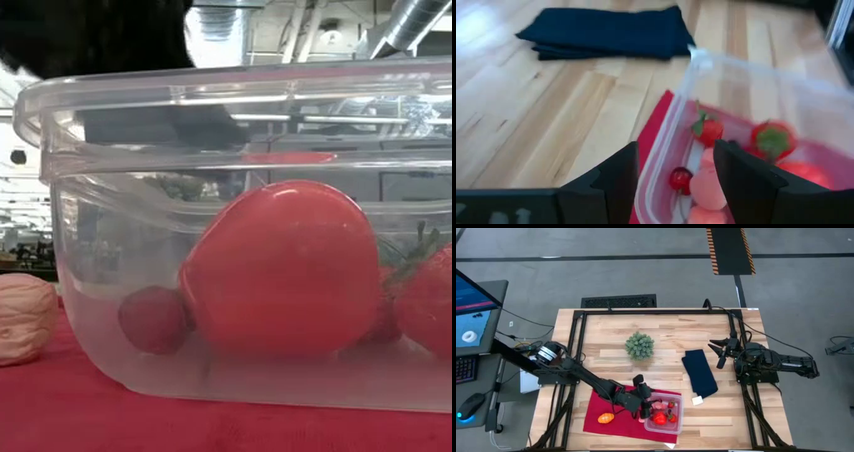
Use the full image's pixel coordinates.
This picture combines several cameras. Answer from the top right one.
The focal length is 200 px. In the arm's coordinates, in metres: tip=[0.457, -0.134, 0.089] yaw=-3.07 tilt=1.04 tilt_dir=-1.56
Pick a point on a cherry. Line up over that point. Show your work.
Cherry: pixel (680, 179)
Going straight down, the gripper lands at: (660, 197)
Error right in the image ≈ 0.016 m
Error up in the image ≈ 0.010 m
Image right, in the arm's axes = (cos(yaw), sin(yaw)) = (cos(-3.07), sin(-3.07)) = (-0.997, -0.072)
Image up, in the arm's axes = (-sin(yaw), cos(yaw)) = (0.072, -0.997)
Move = error right × image right + error up × image up = 0.016 × (-0.997, -0.072) + 0.010 × (0.072, -0.997) = (-0.015, -0.011) m
Goal = tip + move = (0.457, -0.134) + (-0.015, -0.011) = (0.442, -0.145) m
Distance to move = √((-0.015)² + (-0.011)²) = 0.019 m
Lined up already (within 0.02 m)? 0.019 < 0.02, so yes
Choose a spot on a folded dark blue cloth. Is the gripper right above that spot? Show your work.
Folded dark blue cloth: pixel (605, 32)
Going straight down, the gripper lands at: (660, 197)
Error right in the image ≈ -0.082 m
Error up in the image ≈ 0.234 m
Image right, in the arm's axes = (cos(yaw), sin(yaw)) = (cos(-3.07), sin(-3.07)) = (-0.997, -0.072)
Image up, in the arm's axes = (-sin(yaw), cos(yaw)) = (0.072, -0.997)
Move = error right × image right + error up × image up = -0.082 × (-0.997, -0.072) + 0.234 × (0.072, -0.997) = (0.099, -0.227) m
Goal = tip + move = (0.457, -0.134) + (0.099, -0.227) = (0.556, -0.361) m
Distance to move = √(0.099² + (-0.227)²) = 0.248 m
Lined up (within 0.02 m)? 0.248 ≥ 0.02, so no
